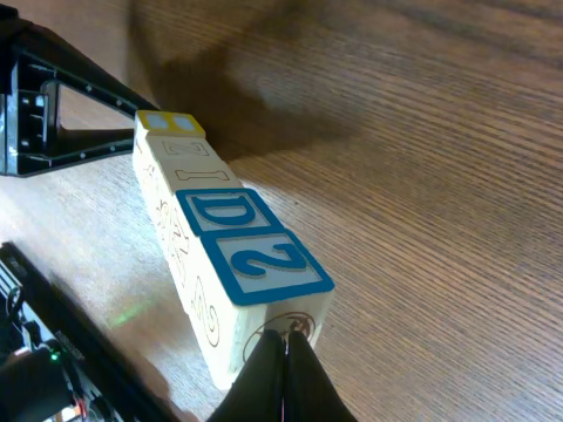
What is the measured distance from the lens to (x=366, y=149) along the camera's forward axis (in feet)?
0.505

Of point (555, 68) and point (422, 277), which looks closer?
point (555, 68)

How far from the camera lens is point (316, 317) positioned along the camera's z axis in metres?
0.101

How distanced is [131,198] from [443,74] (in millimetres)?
216

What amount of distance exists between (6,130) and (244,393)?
18.5cm

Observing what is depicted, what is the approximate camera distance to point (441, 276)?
0.483 feet

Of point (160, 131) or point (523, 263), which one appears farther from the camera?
point (160, 131)

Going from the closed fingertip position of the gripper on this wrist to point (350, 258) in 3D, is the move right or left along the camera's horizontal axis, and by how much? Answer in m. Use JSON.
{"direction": "right", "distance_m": 0.031}

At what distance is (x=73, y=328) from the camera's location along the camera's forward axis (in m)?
0.376

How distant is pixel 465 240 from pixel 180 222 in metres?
0.101

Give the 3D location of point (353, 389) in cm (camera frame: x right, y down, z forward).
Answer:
(3.6, 8.8, 18.7)

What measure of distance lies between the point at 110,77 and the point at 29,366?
0.288 metres

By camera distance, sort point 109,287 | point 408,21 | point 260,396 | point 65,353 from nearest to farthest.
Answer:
point 260,396
point 408,21
point 109,287
point 65,353

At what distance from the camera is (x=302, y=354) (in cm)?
7.7

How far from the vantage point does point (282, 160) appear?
0.181 meters

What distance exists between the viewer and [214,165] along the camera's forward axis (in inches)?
6.04

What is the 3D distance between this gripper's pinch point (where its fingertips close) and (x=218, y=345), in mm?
17

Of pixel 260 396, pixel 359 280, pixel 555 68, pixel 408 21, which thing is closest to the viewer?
pixel 260 396

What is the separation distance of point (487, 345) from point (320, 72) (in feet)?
0.412

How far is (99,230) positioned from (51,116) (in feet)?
0.459

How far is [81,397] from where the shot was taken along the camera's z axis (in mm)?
349

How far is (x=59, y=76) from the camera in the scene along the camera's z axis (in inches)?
6.94

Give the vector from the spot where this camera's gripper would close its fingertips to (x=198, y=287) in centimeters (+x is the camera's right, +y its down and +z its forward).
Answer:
(-2.3, -1.3, 1.4)

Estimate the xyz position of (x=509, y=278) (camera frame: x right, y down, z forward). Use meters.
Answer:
(0.080, 0.024, 0.132)

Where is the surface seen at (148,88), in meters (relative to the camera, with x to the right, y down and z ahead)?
(-0.081, -0.074, 0.230)

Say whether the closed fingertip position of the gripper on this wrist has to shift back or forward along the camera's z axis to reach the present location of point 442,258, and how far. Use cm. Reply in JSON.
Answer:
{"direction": "forward", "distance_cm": 5.0}

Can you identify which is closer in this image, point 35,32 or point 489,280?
point 489,280
